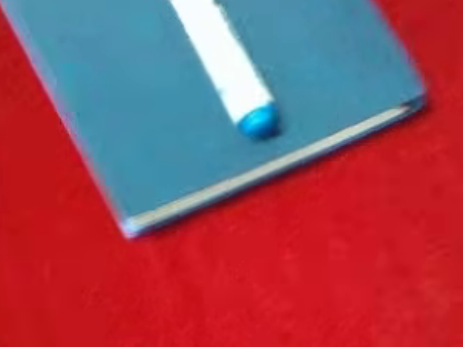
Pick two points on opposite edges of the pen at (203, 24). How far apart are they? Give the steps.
True size ≈ 1.8 cm
Opposite edges: (187, 33), (224, 14)
Size in pixels = √((224 - 187)² + (33 - 14)²) = 42 px
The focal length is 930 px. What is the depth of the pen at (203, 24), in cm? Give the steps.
Distance from the camera = focal length · true size / size in pixels = 930 · 1.8 / 42 = 39.9 cm
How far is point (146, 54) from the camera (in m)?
0.415
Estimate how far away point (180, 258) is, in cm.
40.2
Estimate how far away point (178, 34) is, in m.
0.419
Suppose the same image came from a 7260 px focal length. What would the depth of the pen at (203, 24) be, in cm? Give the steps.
Distance from the camera = focal length · true size / size in pixels = 7260 · 1.8 / 42 = 311.1 cm
